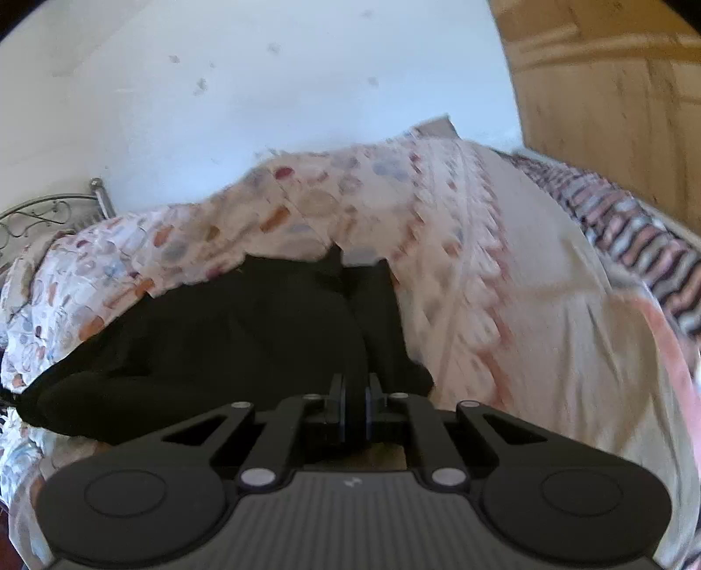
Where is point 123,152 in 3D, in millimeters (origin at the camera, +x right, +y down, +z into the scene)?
(-1342, -891, 1392)

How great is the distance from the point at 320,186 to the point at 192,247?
0.973 ft

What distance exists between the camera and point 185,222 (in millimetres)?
631

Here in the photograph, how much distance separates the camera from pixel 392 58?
109.8 cm

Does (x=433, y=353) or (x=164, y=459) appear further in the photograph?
(x=433, y=353)

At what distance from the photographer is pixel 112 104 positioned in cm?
121.3

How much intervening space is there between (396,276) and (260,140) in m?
1.359

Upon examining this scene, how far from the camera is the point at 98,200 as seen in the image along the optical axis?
149.9 cm

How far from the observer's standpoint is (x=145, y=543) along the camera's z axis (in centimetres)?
3.2

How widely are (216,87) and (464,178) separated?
1.389m

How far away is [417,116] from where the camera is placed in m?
1.238

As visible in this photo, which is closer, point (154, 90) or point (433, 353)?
point (433, 353)

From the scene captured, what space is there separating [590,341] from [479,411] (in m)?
0.165

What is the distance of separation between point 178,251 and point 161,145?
1.263 metres

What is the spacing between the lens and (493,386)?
0.583 feet

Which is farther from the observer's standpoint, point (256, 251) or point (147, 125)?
point (147, 125)

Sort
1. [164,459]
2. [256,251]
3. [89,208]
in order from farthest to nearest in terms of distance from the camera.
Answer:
[89,208] → [256,251] → [164,459]

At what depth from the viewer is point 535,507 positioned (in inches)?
1.68

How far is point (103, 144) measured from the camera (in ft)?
4.440

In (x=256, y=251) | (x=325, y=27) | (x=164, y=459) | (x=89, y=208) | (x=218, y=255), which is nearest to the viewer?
(x=164, y=459)

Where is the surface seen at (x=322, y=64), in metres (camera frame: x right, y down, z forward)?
(-0.136, -1.056, 1.142)

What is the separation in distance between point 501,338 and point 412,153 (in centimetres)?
50.0

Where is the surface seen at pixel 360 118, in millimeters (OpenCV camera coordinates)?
(34, -825, 1270)
